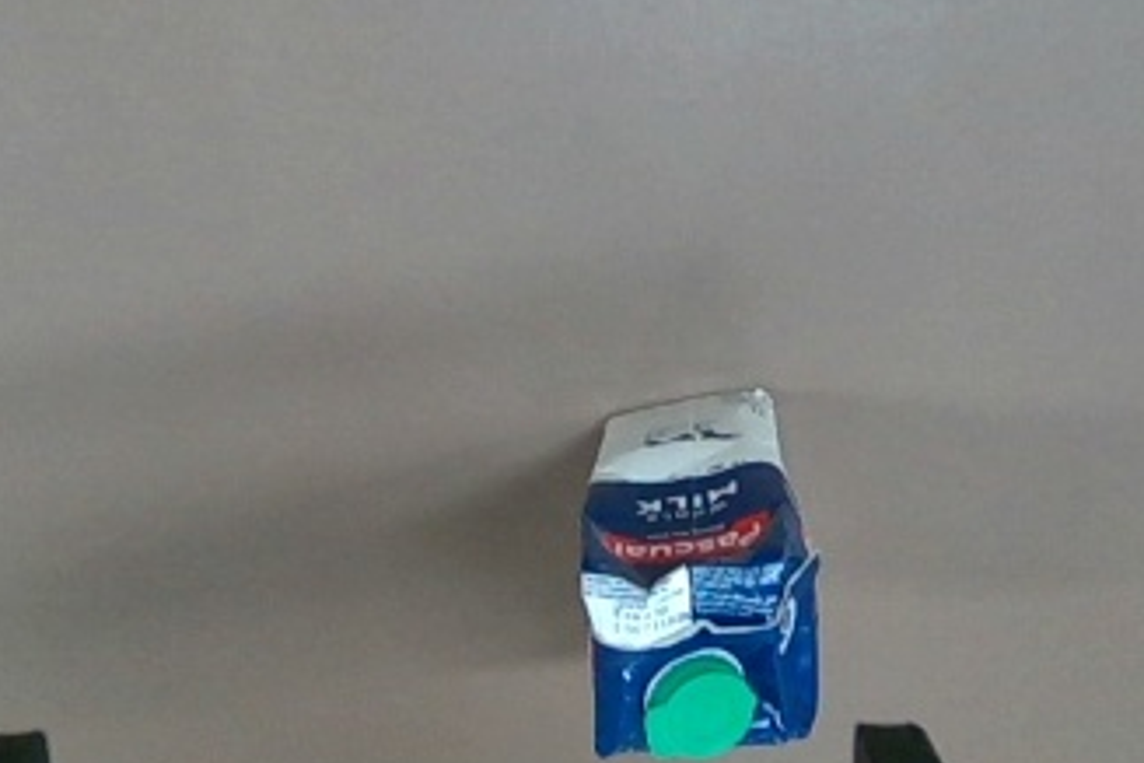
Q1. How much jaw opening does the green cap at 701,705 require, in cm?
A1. 3.2 cm

